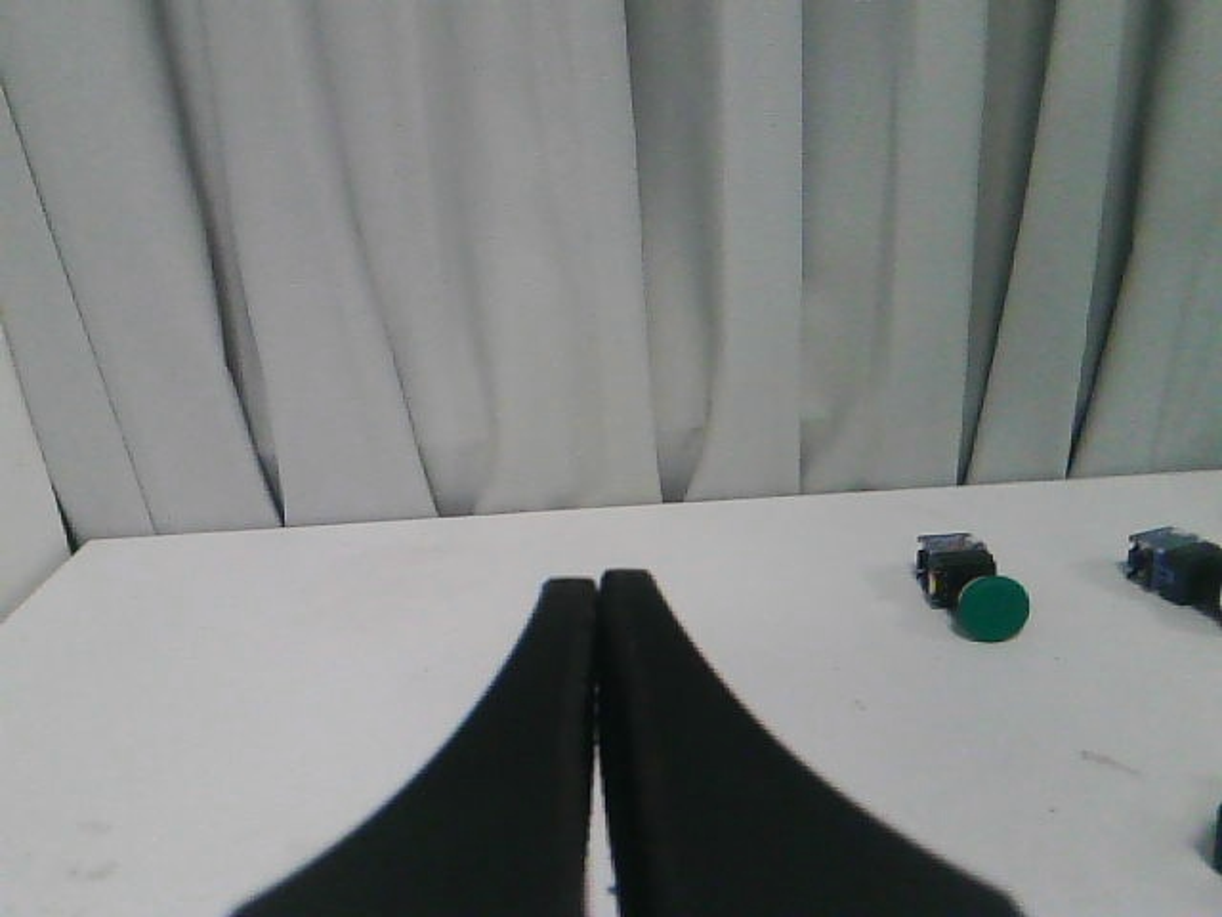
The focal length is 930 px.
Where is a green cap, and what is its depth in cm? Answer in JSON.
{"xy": [990, 612], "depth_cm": 50.6}
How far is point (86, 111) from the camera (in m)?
0.575
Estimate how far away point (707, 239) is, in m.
0.613
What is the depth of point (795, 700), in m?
0.475
